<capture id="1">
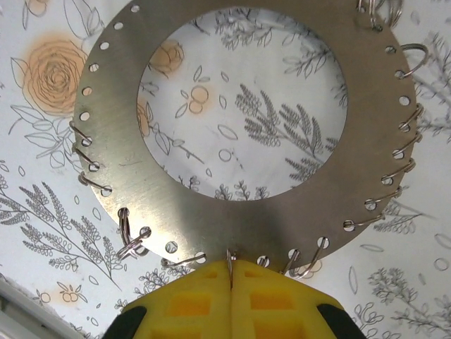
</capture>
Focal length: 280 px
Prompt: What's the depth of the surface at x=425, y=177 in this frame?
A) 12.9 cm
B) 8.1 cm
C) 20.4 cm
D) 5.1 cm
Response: A

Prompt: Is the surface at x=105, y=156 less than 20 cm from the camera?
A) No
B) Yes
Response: B

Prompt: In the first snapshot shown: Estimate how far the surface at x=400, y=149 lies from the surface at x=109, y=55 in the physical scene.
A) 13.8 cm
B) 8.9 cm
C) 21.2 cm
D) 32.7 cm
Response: A

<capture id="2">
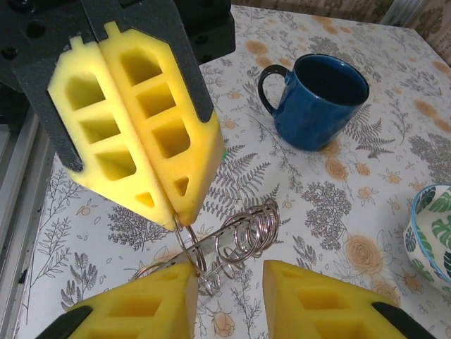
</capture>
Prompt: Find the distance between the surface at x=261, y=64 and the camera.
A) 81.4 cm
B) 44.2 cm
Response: B

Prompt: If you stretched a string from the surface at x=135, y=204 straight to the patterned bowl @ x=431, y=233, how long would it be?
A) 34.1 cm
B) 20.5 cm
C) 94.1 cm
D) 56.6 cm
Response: A

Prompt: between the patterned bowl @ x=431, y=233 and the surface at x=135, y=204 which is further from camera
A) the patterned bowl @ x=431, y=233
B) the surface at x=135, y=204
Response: A

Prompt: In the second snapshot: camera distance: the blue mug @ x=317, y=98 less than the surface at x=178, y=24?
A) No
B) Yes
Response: A

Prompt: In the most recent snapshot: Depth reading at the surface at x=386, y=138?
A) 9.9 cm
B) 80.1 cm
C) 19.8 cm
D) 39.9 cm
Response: D

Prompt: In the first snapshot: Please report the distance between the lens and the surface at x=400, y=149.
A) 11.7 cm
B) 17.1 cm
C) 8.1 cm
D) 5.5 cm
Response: A

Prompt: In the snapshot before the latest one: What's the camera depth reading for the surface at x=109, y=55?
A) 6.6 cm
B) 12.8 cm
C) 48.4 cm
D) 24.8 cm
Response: B

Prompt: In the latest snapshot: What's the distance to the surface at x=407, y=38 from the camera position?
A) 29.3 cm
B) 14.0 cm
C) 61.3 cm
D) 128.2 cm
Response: C

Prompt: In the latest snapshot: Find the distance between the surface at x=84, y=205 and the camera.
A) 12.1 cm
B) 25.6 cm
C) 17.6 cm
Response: B

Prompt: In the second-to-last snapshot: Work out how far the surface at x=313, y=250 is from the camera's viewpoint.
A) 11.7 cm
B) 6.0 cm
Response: A

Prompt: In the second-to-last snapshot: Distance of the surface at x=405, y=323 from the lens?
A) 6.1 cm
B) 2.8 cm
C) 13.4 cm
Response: C

